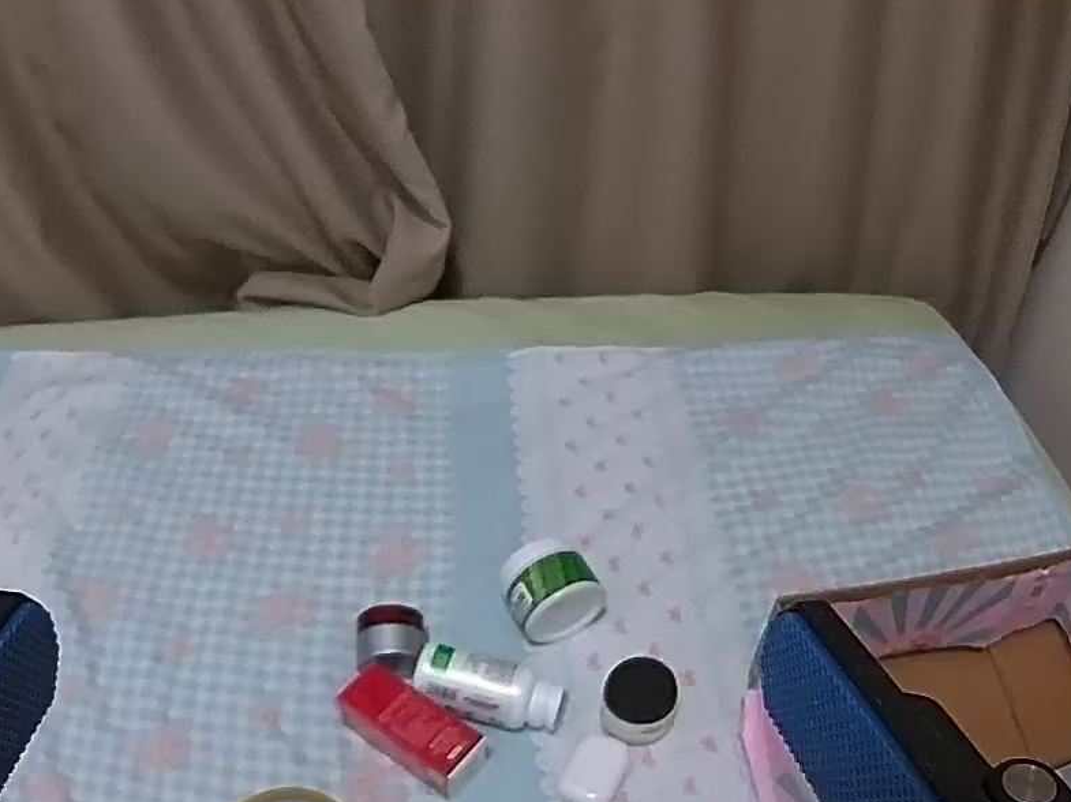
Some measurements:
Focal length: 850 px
### If the wrist camera were aimed at the small dark-topped jar at 390,632, which way should it pan to aim at the black-lidded jar at 640,700, right or left?
right

### If the small dark-topped jar at 390,632 tows the green-labelled jar at 553,591 behind it, which way is the pair heading in the image, right or left?
left

